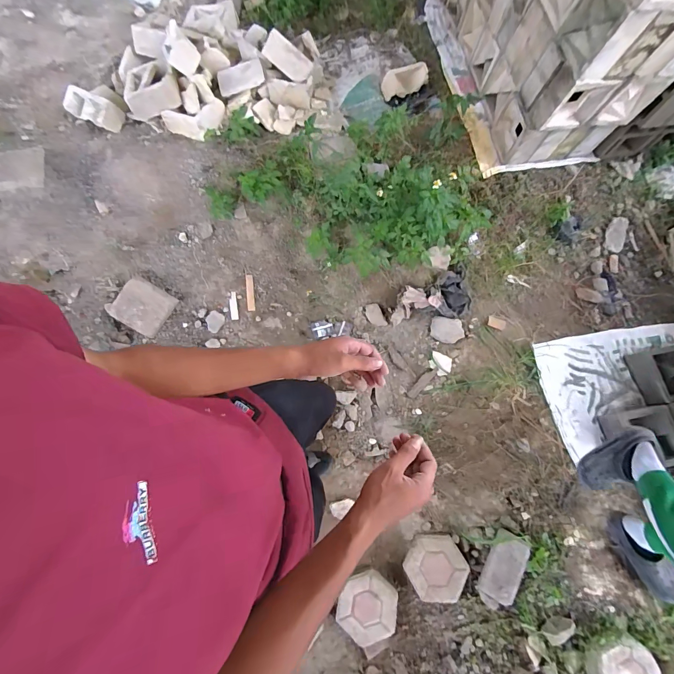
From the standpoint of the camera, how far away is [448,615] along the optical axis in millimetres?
1196

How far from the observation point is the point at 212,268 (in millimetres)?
1539

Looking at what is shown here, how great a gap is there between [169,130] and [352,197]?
87.2 cm

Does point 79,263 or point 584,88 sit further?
point 79,263

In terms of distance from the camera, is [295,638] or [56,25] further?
[56,25]

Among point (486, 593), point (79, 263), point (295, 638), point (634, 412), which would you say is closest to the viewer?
point (295, 638)

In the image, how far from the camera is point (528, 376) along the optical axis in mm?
1364

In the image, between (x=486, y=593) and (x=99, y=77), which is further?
(x=99, y=77)

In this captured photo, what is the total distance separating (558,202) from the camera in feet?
5.032

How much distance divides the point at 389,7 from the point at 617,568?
103.25 inches

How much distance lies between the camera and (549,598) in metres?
1.119

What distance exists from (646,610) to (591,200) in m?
1.569

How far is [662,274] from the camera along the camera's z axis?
1.499m

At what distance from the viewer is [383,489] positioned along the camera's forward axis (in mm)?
425

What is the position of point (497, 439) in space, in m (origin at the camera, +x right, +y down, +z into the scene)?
(0.612, 0.389, 1.314)

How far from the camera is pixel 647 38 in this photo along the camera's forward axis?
1.083 m

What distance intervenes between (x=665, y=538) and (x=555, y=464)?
16.16 inches

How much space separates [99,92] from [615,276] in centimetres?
238.4

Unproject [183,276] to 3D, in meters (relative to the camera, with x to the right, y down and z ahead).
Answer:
(-0.674, -0.267, 1.520)

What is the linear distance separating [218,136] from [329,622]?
193.4 cm

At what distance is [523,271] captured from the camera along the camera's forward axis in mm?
1495

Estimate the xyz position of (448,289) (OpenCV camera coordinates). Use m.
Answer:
(0.461, -0.197, 1.428)

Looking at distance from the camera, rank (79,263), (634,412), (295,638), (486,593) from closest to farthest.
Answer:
(295,638) < (486,593) < (634,412) < (79,263)
